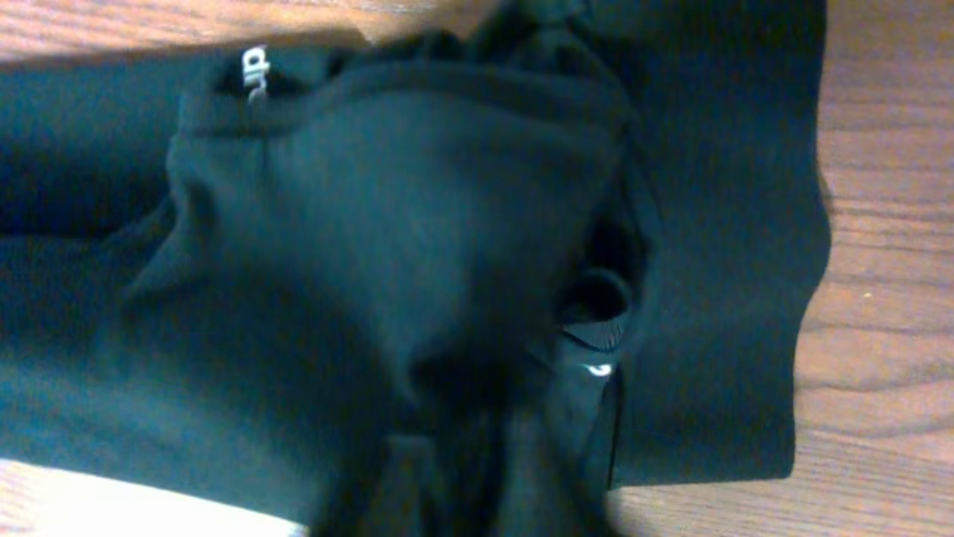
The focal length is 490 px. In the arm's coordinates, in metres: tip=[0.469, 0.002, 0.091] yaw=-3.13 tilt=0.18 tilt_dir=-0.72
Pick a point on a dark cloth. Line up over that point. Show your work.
Dark cloth: pixel (289, 258)
Going straight down, the gripper lands at: (500, 317)
Gap right in the picture ≈ -0.082 m
Gap up in the picture ≈ 0.010 m
Picture right, in the arm's axes = (cos(yaw), sin(yaw)) = (cos(-3.13), sin(-3.13)) = (-1.000, -0.012)
Picture up, in the arm's axes = (-sin(yaw), cos(yaw)) = (0.012, -1.000)
Move = gap right × picture right + gap up × picture up = -0.082 × (-1.000, -0.012) + 0.010 × (0.012, -1.000) = (0.082, -0.009) m
New position = tip + move = (0.469, 0.002) + (0.082, -0.009) = (0.551, -0.007) m
Distance to move = √(0.082² + (-0.009)²) = 0.082 m
Already lined up (within 0.02 m)? 0.082 ≥ 0.02, so no
